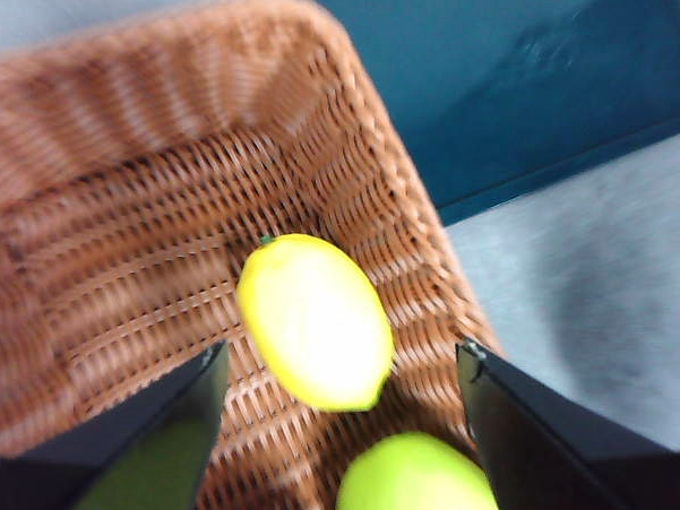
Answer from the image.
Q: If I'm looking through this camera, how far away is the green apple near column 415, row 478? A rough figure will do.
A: ~7 inches
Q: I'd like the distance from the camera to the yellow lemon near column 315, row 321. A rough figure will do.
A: ~8 inches
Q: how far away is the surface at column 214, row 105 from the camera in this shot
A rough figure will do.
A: ~10 inches
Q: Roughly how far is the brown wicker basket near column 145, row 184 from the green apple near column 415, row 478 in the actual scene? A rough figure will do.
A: ~7 inches
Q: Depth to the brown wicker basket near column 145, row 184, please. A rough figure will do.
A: ~10 inches
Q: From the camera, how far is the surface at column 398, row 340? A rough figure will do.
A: ~9 inches
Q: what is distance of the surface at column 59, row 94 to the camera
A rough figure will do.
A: ~8 inches
